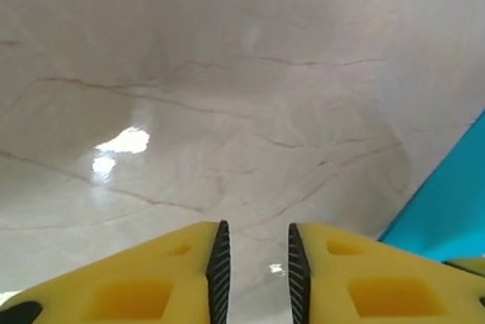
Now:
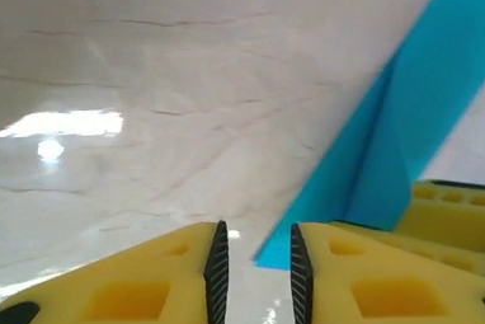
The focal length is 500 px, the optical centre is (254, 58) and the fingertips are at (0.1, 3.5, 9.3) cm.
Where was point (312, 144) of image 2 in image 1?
[401, 187]
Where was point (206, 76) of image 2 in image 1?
[318, 114]
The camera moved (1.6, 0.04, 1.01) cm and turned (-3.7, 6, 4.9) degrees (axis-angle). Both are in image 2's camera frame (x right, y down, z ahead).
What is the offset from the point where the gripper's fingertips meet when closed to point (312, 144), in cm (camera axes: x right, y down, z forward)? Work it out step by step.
Same point in image 1: (401, 187)
Lens distortion: small
Without the rotation = (401, 187) rotated by (3.7, -6, -4.9) degrees = (353, 140)
Parallax in x = 353 - 312 = 41 px
Pixels from centre = 353 - 254 = 99 px
Depth = (focal length × move right - pixels from centre × move ahead) / parallax = (500 × 1.6 - 99 × 1.01) / 41 = (800 - 99.99) / 41 = 700.01 / 41 = 17.1 cm
Right of the camera = (x - centre x) × depth / focal length = (312 - 254) × 17.1 / 500 = 2.0 cm
Down from the camera = (y - centre y) × depth / focal length = (144 - 58) × 17.1 / 500 = 2.9 cm
Offset = (right, down, depth) - fingertips = (2.0, 2.9, 17.1) - (0.1, 3.5, 9.3) = (1.9, -0.6, 7.8) cm
Between the fingers? no
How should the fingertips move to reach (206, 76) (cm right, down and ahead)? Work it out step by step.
Same point in image 1: (318, 114)
Lens distortion: small
Without the rotation = (318, 114) rotated by (3.7, -6, -4.9) degrees = (268, 78)
Parallax in x = 268 - 206 = 62 px
Pixels from centre = 268 - 254 = 14 px
Depth = (focal length × move right - pixels from centre × move ahead) / parallax = (500 × 1.6 - 14 × 1.01) / 62 = (800 - 14.14) / 62 = 785.86 / 62 = 12.7 cm
Right of the camera = (x - centre x) × depth / focal length = (206 - 254) × 12.7 / 500 = -1.2 cm
Down from the camera = (y - centre y) × depth / focal length = (76 - 58) × 12.7 / 500 = 0.5 cm
Offset = (right, down, depth) - fingertips = (-1.2, 0.5, 12.7) - (0.1, 3.5, 9.3) = (-1.3, -3.0, 3.4) cm
Between the fingers? no
